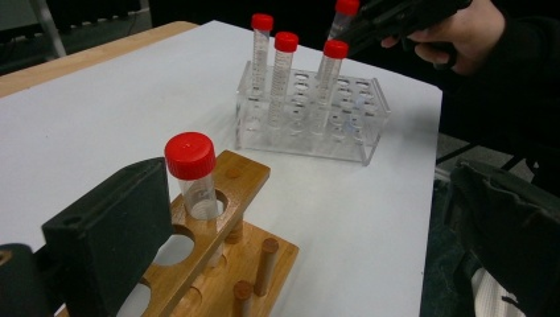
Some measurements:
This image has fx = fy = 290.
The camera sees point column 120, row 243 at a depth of 6.3 cm.
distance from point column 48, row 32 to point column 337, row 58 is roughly 181.3 cm
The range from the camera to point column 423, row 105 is 45.9 cm.
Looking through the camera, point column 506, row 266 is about 6.7 cm away.
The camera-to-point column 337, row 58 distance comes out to 25.9 cm.
